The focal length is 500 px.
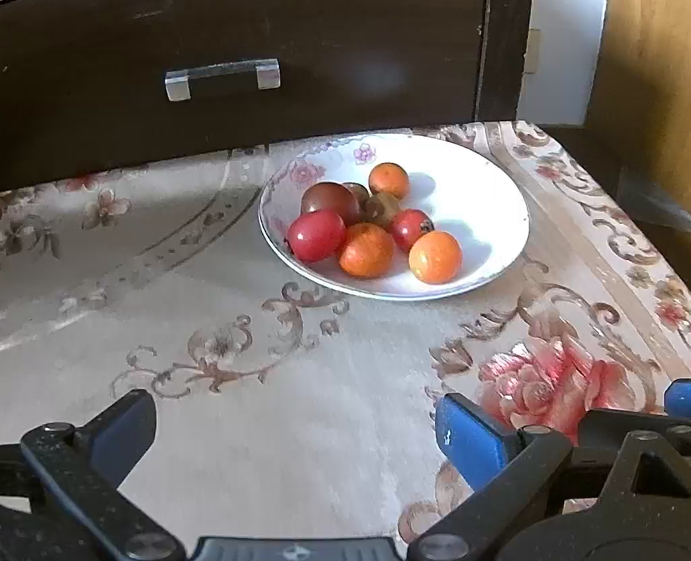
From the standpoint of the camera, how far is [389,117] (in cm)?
43.1

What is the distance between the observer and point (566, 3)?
778 mm

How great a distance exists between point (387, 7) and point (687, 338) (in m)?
0.337

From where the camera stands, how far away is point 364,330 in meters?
0.299

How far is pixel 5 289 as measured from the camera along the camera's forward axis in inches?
12.16

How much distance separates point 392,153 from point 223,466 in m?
0.277

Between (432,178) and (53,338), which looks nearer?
(53,338)

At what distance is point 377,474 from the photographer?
23.1 centimetres

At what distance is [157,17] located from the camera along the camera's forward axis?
1.073ft

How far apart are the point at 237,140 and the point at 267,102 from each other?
43 millimetres

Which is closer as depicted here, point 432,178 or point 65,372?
point 65,372

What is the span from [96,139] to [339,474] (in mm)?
335

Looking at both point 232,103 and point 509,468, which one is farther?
point 232,103

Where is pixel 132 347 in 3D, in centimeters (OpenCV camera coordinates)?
(-12.9, 4.1, 28.2)

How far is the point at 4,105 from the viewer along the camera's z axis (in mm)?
331

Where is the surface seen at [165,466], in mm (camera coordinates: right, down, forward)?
(-90, 95, 229)

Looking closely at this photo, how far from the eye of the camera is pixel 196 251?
0.348 m
